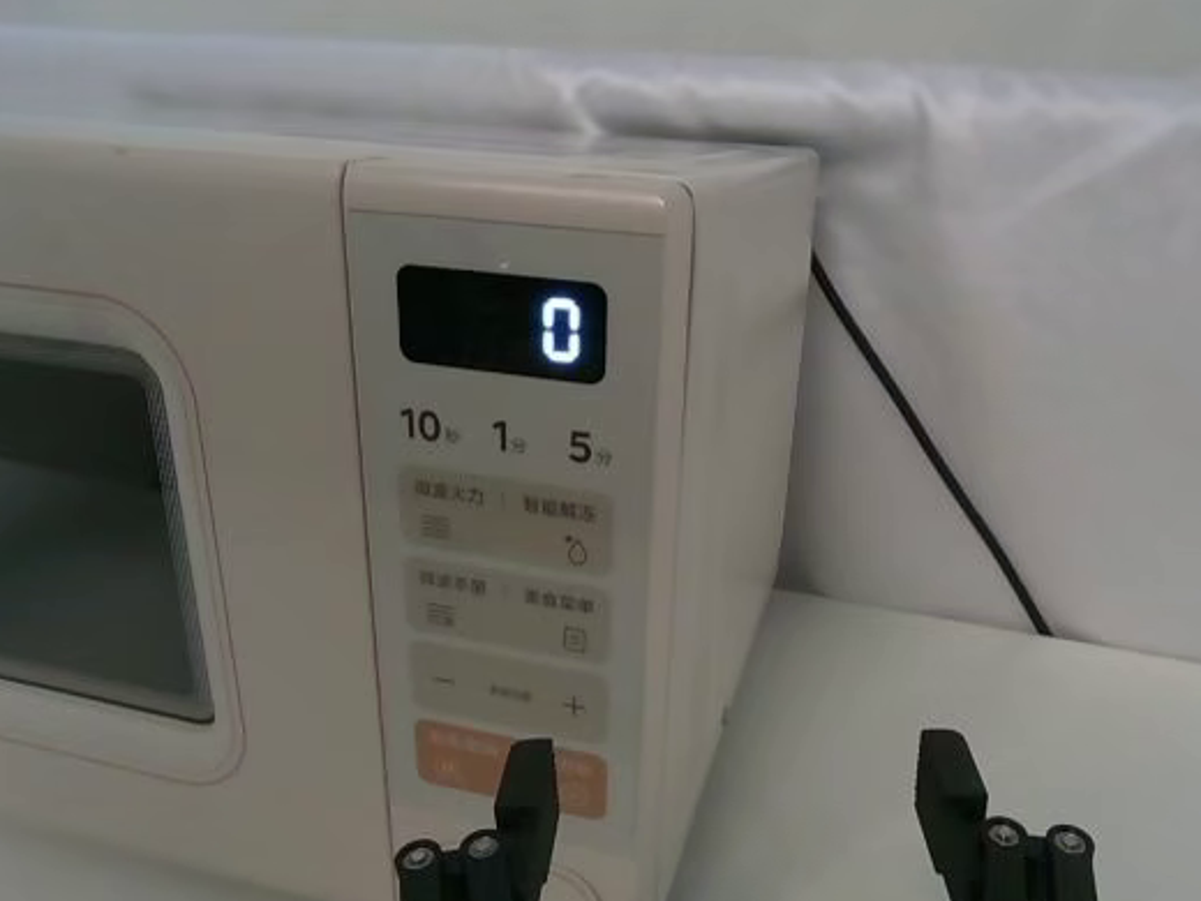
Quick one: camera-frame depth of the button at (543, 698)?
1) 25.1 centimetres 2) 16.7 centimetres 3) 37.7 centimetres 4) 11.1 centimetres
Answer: 1)
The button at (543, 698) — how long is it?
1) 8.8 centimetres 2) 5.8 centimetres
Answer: 2)
